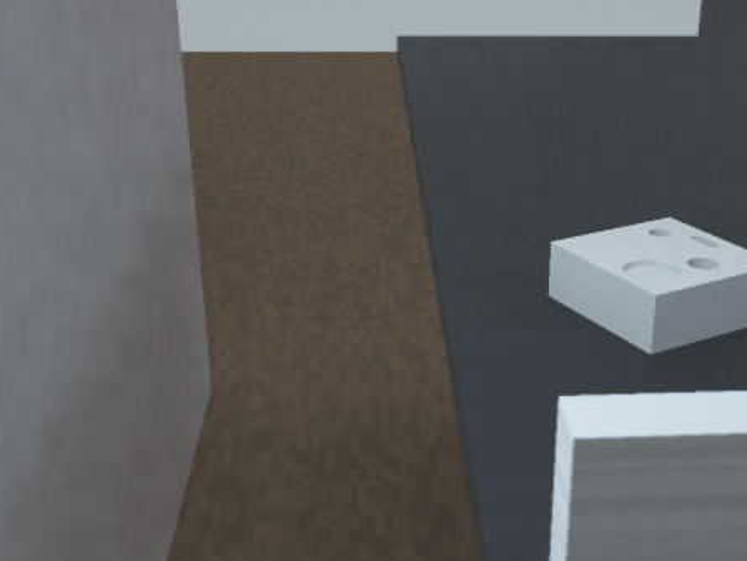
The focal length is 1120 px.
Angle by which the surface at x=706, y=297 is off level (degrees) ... 90°
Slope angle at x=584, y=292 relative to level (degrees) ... 90°
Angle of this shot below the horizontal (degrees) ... 22°
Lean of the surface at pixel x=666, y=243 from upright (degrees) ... 85°
